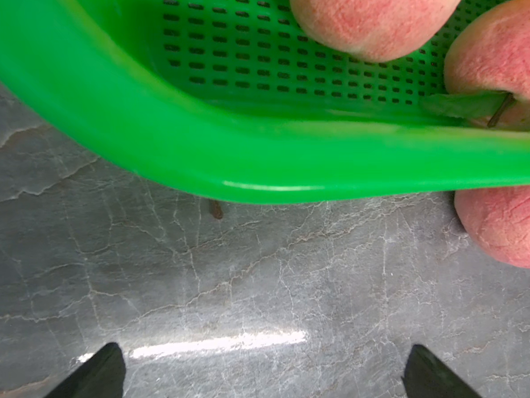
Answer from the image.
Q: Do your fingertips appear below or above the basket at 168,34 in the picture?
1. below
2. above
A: 1
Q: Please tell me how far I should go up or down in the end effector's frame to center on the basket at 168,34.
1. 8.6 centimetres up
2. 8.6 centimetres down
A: 1
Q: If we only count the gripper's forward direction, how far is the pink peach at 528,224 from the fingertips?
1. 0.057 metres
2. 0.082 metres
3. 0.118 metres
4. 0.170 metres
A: 2
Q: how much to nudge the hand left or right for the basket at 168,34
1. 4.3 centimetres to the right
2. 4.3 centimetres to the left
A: 2
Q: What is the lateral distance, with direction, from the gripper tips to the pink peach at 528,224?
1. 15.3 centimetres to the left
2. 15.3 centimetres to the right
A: 2
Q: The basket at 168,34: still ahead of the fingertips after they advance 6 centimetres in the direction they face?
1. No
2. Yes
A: 2
